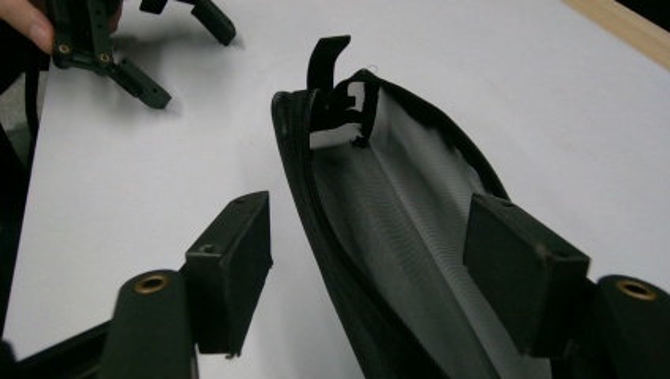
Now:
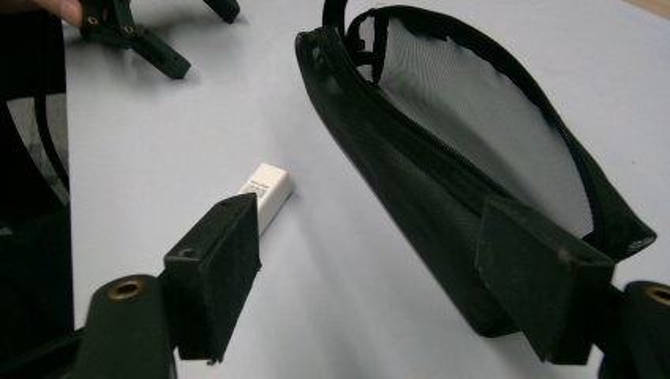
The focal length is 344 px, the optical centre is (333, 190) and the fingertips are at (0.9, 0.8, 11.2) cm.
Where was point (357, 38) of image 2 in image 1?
[346, 96]
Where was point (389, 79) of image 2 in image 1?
[379, 138]
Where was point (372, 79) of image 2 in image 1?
[361, 135]
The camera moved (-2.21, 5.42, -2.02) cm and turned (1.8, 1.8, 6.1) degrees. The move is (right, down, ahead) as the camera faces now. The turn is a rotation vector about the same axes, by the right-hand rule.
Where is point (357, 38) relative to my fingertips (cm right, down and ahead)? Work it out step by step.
Same point in image 1: (346, 96)
Lens distortion: small
Corrected for the turn = (346, 96) rotated by (-1.8, -1.8, -6.1) degrees = (326, 107)
Parallax in y = 107 - 38 = 69 px
Pixels from centre = 107 - 190 = -83 px
Depth = (focal length * move down - pixels from centre * move ahead) / parallax = (344 * 5.42 - (-83) * (-2.02)) / 69 = (1864.48 - 167.66) / 69 = 1696.82 / 69 = 24.6 cm
Right of the camera = (x - centre x) * depth / focal length = (357 - 333) * 24.6 / 344 = 1.7 cm
Down from the camera = (y - centre y) * depth / focal length = (38 - 190) * 24.6 / 344 = -10.9 cm
Offset = (right, down, depth) - fingertips = (1.7, -10.9, 24.6) - (0.9, 0.8, 11.2) = (0.8, -11.7, 13.4) cm
If I closed now, would that point be between the fingertips? no
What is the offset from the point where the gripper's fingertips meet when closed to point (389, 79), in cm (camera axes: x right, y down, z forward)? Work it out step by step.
Same point in image 1: (379, 138)
Lens distortion: small
Corrected for the turn = (379, 138) rotated by (-1.8, -1.8, -6.1) degrees = (363, 145)
Parallax in y = 145 - 79 = 66 px
Pixels from centre = 145 - 190 = -45 px
Depth = (focal length * move down - pixels from centre * move ahead) / parallax = (344 * 5.42 - (-45) * (-2.02)) / 66 = (1864.48 - 90.9) / 66 = 1773.58 / 66 = 26.9 cm
Right of the camera = (x - centre x) * depth / focal length = (389 - 333) * 26.9 / 344 = 4.4 cm
Down from the camera = (y - centre y) * depth / focal length = (79 - 190) * 26.9 / 344 = -8.7 cm
Offset = (right, down, depth) - fingertips = (4.4, -8.7, 26.9) - (0.9, 0.8, 11.2) = (3.5, -9.5, 15.7) cm
If I closed now, would that point be between the fingertips? no
